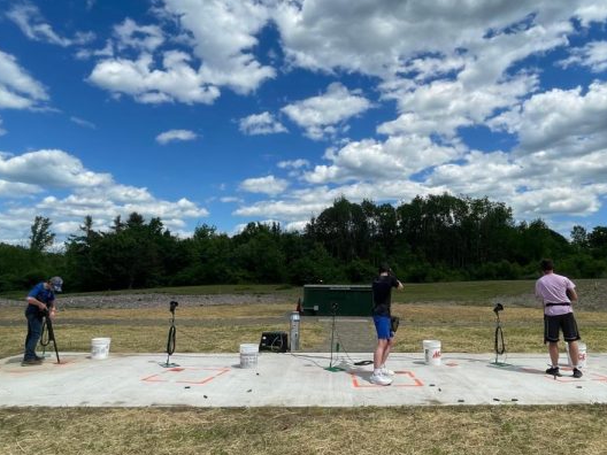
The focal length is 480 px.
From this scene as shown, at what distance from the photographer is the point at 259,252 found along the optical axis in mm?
77847

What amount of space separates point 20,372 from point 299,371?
477 cm

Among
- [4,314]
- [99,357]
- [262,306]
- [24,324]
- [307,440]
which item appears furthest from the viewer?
[262,306]

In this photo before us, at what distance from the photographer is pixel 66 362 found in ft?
32.4

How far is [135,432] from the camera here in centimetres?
527

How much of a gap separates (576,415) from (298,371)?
449cm

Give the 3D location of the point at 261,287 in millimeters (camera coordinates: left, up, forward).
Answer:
(4888, -7452, 60395)

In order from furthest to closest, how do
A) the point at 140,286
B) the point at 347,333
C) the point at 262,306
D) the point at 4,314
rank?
the point at 140,286 → the point at 262,306 → the point at 4,314 → the point at 347,333

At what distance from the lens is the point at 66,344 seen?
1281cm

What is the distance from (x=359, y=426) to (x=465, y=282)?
6091 cm

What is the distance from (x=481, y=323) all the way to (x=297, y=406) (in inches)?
588

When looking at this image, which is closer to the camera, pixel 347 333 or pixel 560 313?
pixel 560 313

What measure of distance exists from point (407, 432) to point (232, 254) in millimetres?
75181

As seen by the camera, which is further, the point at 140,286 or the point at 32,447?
the point at 140,286

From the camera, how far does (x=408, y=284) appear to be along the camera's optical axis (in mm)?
61523

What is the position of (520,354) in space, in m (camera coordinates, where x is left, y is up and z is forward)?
(-4.75, -2.78, 10.26)

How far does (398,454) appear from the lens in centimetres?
442

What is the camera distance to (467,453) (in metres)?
4.41

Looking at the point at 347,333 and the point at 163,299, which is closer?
the point at 347,333

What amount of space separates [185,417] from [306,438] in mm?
1607

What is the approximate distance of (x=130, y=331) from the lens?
52.1 ft

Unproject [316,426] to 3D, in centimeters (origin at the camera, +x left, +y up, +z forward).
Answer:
(-17, -215, 530)

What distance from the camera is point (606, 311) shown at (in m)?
29.8
